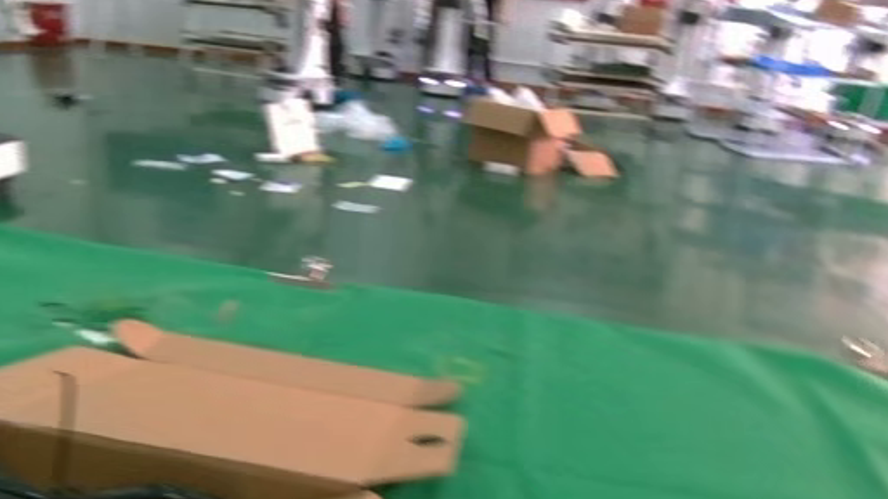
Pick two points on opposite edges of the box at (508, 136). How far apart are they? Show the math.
Physical size ≈ 56.1 cm
Opposite edges: (472, 132), (565, 143)
Size in the image = √((565 - 472)² + (143 - 132)²) = 94 px
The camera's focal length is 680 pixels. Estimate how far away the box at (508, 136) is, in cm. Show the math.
Depth = focal length · physical size / size in the image = 680 · 56.1 / 94 = 405.8 cm
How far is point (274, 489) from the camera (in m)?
0.38
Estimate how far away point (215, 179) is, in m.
3.55
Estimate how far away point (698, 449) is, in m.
0.53
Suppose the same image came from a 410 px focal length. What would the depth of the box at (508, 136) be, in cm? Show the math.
Depth = focal length · physical size / size in the image = 410 · 56.1 / 94 = 244.7 cm
